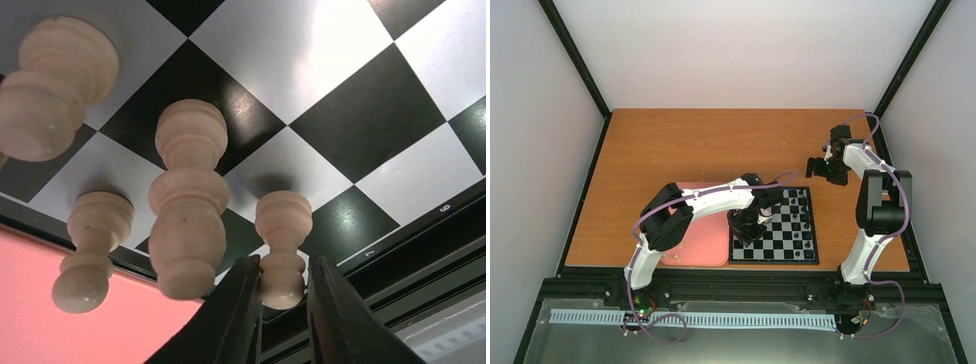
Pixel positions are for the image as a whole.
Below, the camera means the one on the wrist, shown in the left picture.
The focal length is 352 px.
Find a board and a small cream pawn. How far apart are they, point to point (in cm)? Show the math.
Board: pixel (359, 113), depth ≈ 9.0 cm
Small cream pawn: pixel (283, 225), depth ≈ 9.5 cm
Difference across the image ≈ 3.5 cm
Depth difference = 9.5 − 9.0 = 0.5 cm
Total distance = √(difference across the image² + depth difference²) = √(3.5² + 0.5²) = 3.5 cm
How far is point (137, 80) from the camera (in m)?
0.07
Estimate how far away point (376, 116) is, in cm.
9.1
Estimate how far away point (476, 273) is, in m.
0.19
